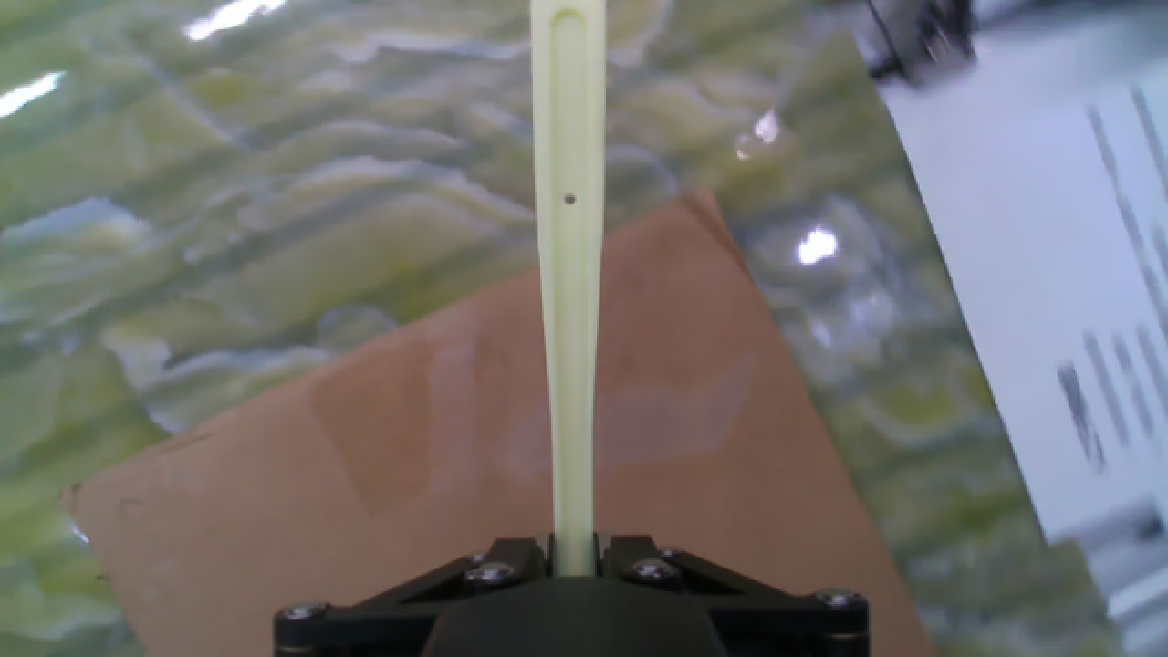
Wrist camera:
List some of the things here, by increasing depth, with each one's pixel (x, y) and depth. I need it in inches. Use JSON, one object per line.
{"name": "brown cardboard sheet", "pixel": [406, 455], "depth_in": 13.2}
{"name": "white printed paper", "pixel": [1050, 225], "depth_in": 14.0}

